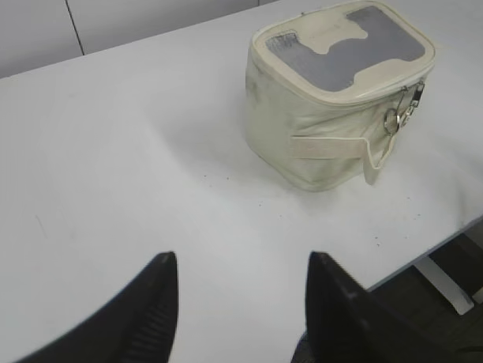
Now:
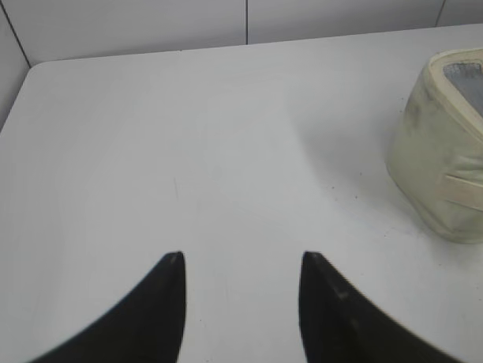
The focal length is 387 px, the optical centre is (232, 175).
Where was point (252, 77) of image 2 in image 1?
[98, 88]
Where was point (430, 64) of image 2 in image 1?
[254, 42]
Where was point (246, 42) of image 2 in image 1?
[83, 53]
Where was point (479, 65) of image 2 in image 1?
[294, 34]
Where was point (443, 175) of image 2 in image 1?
[291, 137]
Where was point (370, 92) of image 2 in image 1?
[216, 78]
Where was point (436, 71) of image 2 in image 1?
[260, 47]
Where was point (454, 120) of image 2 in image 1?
[285, 87]
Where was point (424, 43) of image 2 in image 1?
[251, 24]
